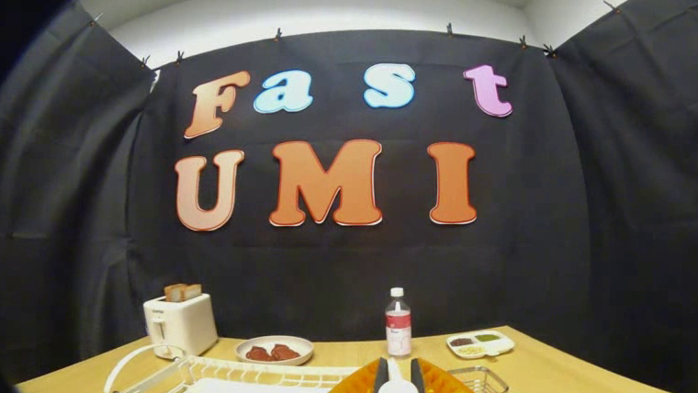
In this image, which is closer: pixel <643, 241> or pixel <579, 319>? Answer: pixel <643, 241>
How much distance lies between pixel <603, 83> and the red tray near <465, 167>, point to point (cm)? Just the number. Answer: Not in this picture
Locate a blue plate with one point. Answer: Not in the image
Could you estimate how far the white toaster is from the camera (cm)? Just the number. Answer: 54.5
I want to know how far pixel <465, 76> is from the small white sauce tray near <480, 343>. Use cm. Just the number. Answer: 105.6
